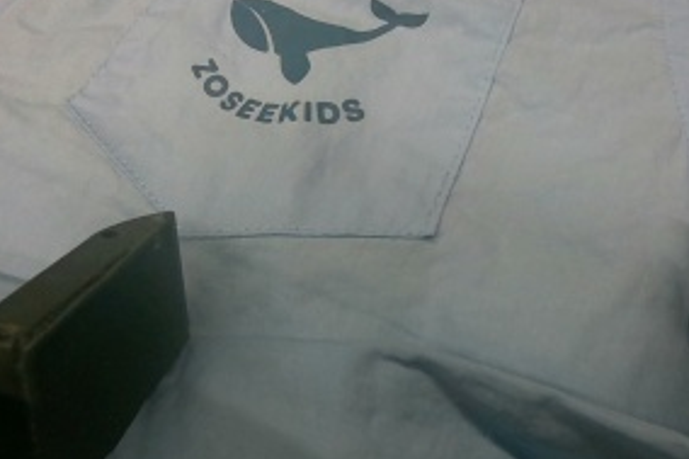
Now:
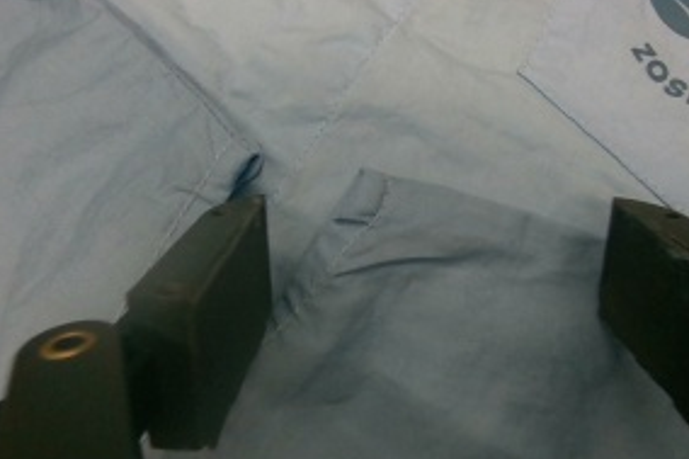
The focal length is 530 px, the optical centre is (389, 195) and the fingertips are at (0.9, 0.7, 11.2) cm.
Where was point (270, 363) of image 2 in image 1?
out of view
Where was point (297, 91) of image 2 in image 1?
out of view
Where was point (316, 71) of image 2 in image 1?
out of view
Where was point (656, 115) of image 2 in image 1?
[195, 131]
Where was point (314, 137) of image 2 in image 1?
out of view
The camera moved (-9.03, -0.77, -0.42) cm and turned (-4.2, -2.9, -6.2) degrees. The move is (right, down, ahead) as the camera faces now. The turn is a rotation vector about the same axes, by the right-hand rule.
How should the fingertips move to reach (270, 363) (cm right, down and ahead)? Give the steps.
Match in image 1: out of view, so can't triangulate
Estimated depth ≈ 9.6 cm
Right of the camera = (x − centre x) × depth ÷ focal length = (270 − 389) × 9.6 ÷ 530 = -2.2 cm
Down from the camera = (y − centre y) × depth ÷ focal length = (363 − 195) × 9.6 ÷ 530 = 3.0 cm
From the fingertips = (right, down, depth) − fingertips = (-2.2, 3.0, 9.6) − (0.9, 0.7, 11.2) = (-3.1, 2.3, -1.6) cm
Would the fingertips close on that exact spot? no
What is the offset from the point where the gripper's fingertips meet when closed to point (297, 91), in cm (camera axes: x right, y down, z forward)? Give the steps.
Match in image 1: out of view, so can't triangulate
Estimated depth ≈ 11.7 cm
Right of the camera = (x − centre x) × depth ÷ focal length = (297 − 389) × 11.7 ÷ 530 = -2.0 cm
Down from the camera = (y − centre y) × depth ÷ focal length = (91 − 195) × 11.7 ÷ 530 = -2.3 cm
From the fingertips = (right, down, depth) − fingertips = (-2.0, -2.3, 11.7) − (0.9, 0.7, 11.2) = (-2.9, -3.0, 0.5) cm
Would the fingertips close on that exact spot? no
